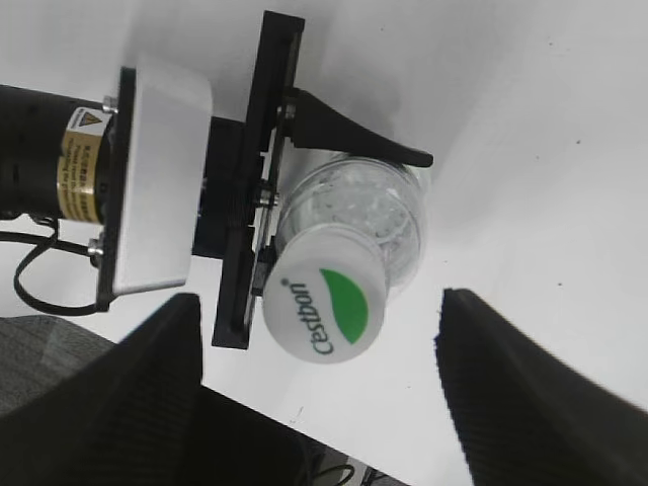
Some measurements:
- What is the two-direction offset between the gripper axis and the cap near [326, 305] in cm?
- Approximately 0.1 cm to the right and 0.2 cm up.
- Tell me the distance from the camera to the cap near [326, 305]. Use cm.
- 12.6 cm from the camera.
